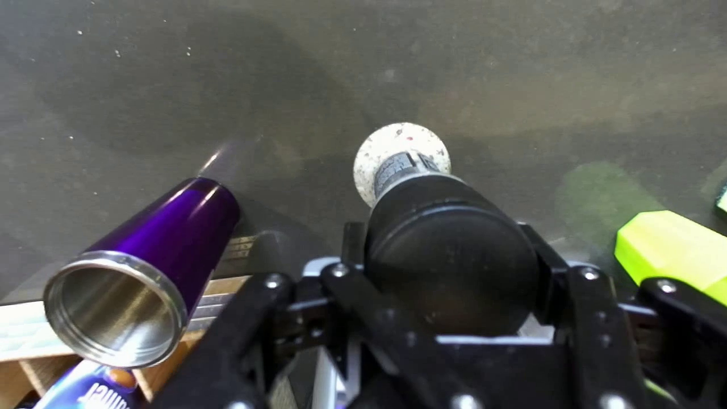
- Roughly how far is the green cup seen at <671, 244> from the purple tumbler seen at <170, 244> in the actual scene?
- approx 0.380 m
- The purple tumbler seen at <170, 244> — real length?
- I'd put the purple tumbler seen at <170, 244> at 0.159 m.
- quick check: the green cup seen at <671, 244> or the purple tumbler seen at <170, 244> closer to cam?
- The purple tumbler is closer to the camera.
